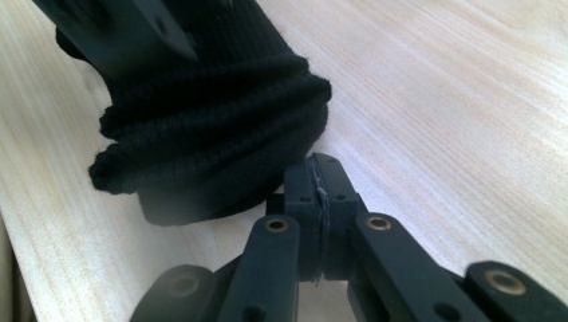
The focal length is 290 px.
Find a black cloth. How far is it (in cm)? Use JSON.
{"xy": [216, 121], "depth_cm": 9.2}
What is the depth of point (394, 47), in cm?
13.9
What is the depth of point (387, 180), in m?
0.115
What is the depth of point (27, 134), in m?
0.142
